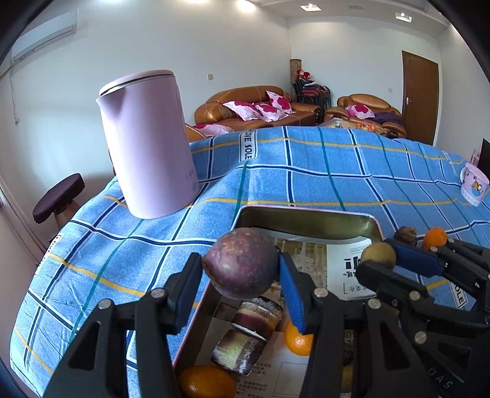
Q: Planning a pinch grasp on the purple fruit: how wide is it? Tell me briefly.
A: 4.5 cm
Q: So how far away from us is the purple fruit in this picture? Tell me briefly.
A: It's 10.1 cm away.
